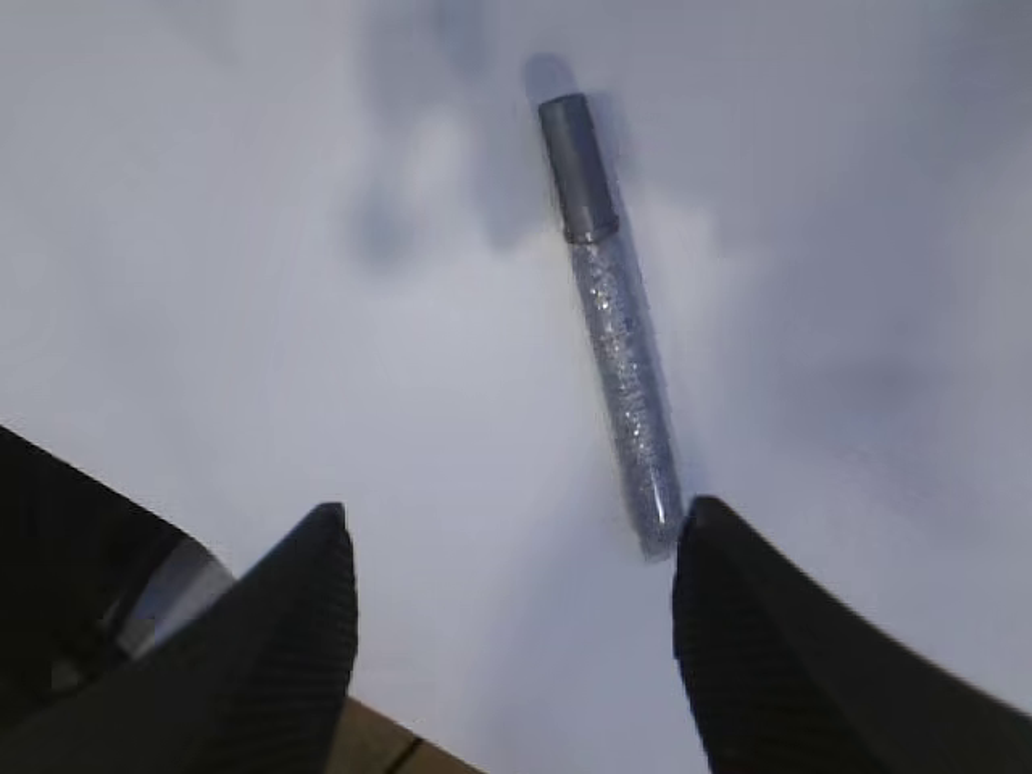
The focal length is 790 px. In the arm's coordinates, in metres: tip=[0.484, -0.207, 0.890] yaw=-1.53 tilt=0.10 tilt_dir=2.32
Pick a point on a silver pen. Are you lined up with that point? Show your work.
Silver pen: pixel (613, 308)
Where the gripper would land: (533, 280)
Offset right in the picture ≈ 0.020 m
Offset up in the picture ≈ -0.002 m
Picture right, in the arm's axes = (cos(yaw), sin(yaw)) = (cos(-1.53), sin(-1.53)) = (0.041, -0.999)
Picture up, in the arm's axes = (-sin(yaw), cos(yaw)) = (0.999, 0.041)
Move = offset right × picture right + offset up × picture up = 0.020 × (0.041, -0.999) + (-0.002) × (0.999, 0.041) = (-0.001, -0.020) m
Target = tip + move = (0.484, -0.207) + (-0.001, -0.020) = (0.483, -0.227) m
Distance to move = √((-0.001)² + (-0.020)²) = 0.02002 m
Lined up (within 0.02 m)? 0.02002 ≥ 0.02, so no
